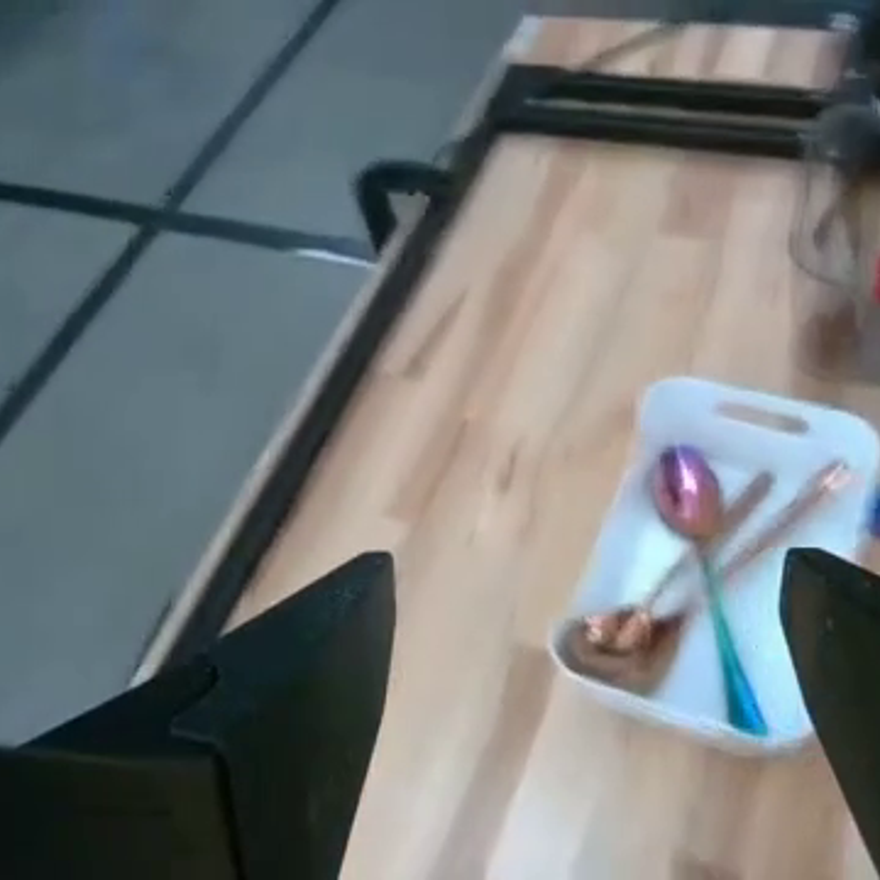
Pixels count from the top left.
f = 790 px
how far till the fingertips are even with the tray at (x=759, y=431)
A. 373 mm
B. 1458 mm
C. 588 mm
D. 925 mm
A. 373 mm
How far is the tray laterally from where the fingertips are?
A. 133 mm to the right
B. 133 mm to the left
A. 133 mm to the right
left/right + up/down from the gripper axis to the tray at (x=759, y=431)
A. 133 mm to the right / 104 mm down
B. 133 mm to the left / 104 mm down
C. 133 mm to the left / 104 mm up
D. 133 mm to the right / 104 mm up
A. 133 mm to the right / 104 mm down
